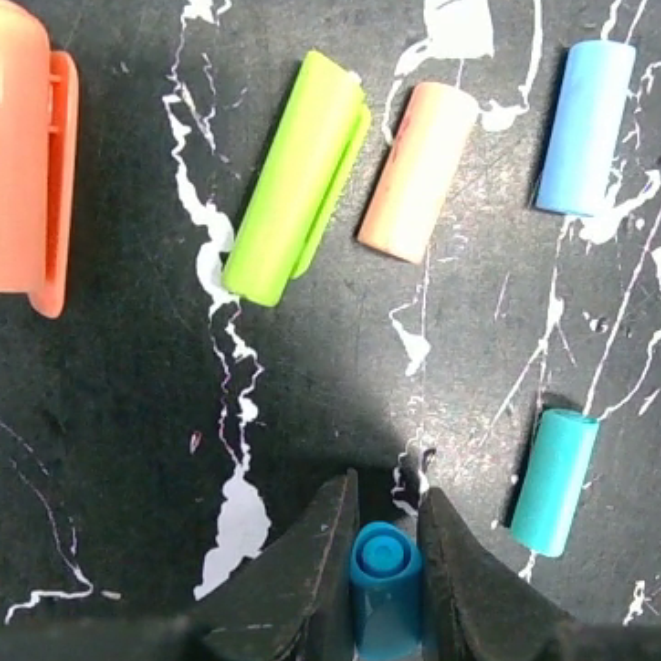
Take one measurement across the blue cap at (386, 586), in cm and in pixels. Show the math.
Real size ≈ 2.4 cm
Edges: (386, 523), (386, 660)
Size in the image = 660 − 523 = 137 px
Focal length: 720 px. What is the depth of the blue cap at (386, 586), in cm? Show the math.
Distance from the camera = focal length × real size / size in the image = 720 × 2.4 / 137 = 12.6 cm
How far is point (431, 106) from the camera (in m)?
0.12
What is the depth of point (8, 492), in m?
0.13
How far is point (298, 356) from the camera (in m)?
0.14
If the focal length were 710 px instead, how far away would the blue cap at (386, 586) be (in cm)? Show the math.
Distance from the camera = focal length × real size / size in the image = 710 × 2.4 / 137 = 12.4 cm
